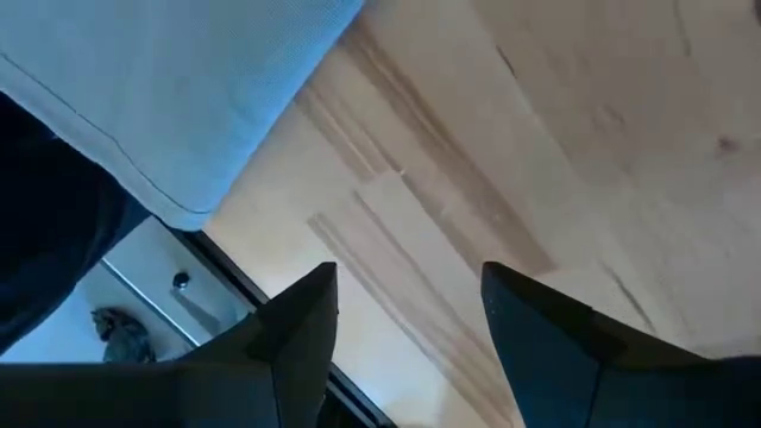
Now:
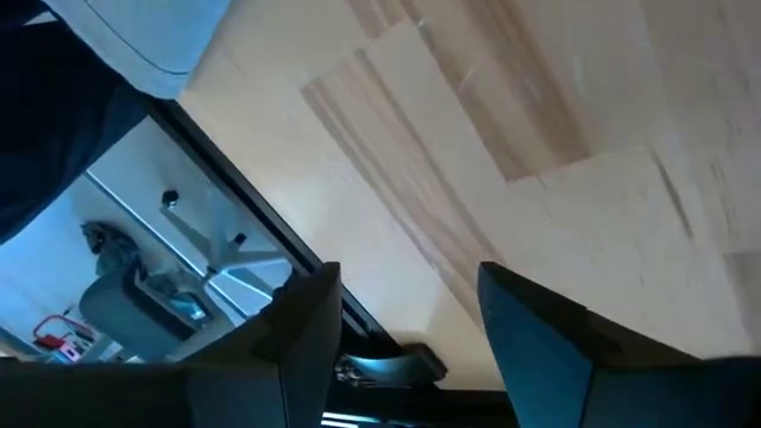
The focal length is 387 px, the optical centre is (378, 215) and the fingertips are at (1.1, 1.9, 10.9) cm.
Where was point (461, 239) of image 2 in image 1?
[456, 338]
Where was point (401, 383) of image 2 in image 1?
out of view
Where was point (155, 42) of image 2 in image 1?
[186, 191]
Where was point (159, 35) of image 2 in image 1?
[190, 186]
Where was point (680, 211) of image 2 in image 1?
[641, 311]
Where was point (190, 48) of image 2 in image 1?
[213, 194]
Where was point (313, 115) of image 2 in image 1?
[318, 239]
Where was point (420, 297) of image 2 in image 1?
[424, 392]
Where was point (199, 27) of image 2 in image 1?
[220, 180]
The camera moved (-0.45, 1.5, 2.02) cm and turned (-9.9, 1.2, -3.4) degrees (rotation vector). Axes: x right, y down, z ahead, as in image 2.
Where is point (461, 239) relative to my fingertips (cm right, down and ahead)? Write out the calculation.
In image 1: (456, 338)
Lens distortion: small
With the camera's turn undone = (456, 338) rotated by (9.9, -1.2, 3.4) degrees = (440, 271)
Parallax in y = 271 - 239 = 32 px
Pixels from centre = 271 - 215 = 56 px
Depth = (focal length * move down - pixels from centre * move ahead) / parallax = (387 * 1.5 - 56 * 2.02) / 32 = (580.5 - 113.12) / 32 = 467.38 / 32 = 14.6 cm
Right of the camera = (x - centre x) * depth / focal length = (461 - 378) * 14.6 / 387 = 3.1 cm
Down from the camera = (y - centre y) * depth / focal length = (239 - 215) * 14.6 / 387 = 0.9 cm
From the fingertips = (right, down, depth) - fingertips = (3.1, 0.9, 14.6) - (1.1, 1.9, 10.9) = (2.0, -1.0, 3.7) cm
Between the fingers? no
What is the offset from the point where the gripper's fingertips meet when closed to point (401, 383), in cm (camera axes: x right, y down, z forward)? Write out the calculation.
In image 1: out of view, so can't triangulate
Depth by eye ~ 22.0 cm
Right of the camera = (x - centre x) * depth / focal length = (401 - 378) * 22.0 / 387 = 1.3 cm
Down from the camera = (y - centre y) * depth / focal length = (383 - 215) * 22.0 / 387 = 9.6 cm
From the fingertips = (right, down, depth) - fingertips = (1.3, 9.6, 22.0) - (1.1, 1.9, 10.9) = (0.2, 7.7, 11.1) cm
Between the fingers? no
